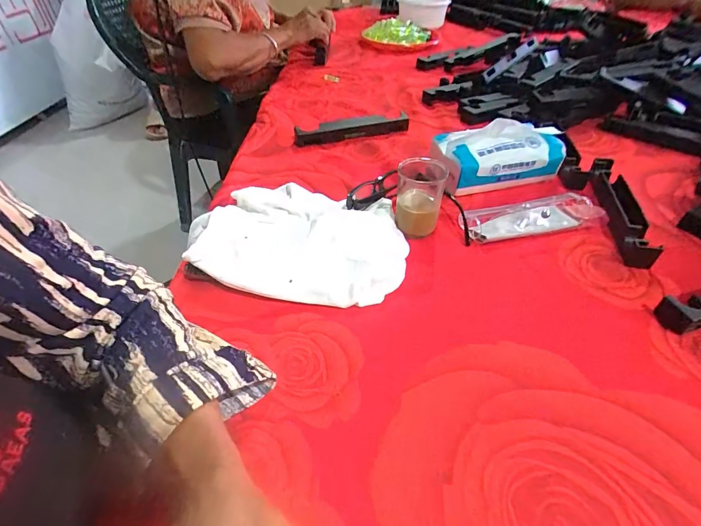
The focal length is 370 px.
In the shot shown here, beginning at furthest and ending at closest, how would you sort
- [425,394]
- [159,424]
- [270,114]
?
[270,114] > [425,394] > [159,424]

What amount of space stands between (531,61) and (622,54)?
0.805ft

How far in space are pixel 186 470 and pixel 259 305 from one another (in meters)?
0.174

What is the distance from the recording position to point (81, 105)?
5.517 feet

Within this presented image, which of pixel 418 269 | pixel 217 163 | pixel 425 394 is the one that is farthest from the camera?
pixel 217 163

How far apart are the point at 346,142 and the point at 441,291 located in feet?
1.128

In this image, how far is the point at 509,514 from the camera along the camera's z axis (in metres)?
0.235

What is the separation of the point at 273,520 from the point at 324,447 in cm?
8.6

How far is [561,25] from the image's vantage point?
1.028 metres

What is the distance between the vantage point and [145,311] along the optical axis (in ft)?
0.931

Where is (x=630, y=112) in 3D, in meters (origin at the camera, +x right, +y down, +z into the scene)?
(0.457, -0.245, 0.597)

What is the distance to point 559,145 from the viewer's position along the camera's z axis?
0.472 metres

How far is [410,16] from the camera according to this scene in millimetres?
1058

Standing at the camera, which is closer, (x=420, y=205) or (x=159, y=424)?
(x=159, y=424)

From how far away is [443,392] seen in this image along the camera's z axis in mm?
293

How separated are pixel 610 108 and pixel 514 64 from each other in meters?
0.198

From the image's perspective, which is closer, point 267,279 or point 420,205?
point 267,279

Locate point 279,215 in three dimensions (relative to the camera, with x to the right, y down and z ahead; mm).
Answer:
(-84, -56, 428)

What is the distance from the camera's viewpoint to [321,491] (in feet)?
0.817

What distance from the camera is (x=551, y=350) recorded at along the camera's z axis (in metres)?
0.316

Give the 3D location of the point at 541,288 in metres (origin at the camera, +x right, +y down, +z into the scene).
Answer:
(0.190, 0.025, 0.363)

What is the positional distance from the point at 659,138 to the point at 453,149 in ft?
1.201

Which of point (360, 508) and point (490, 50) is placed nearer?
point (360, 508)
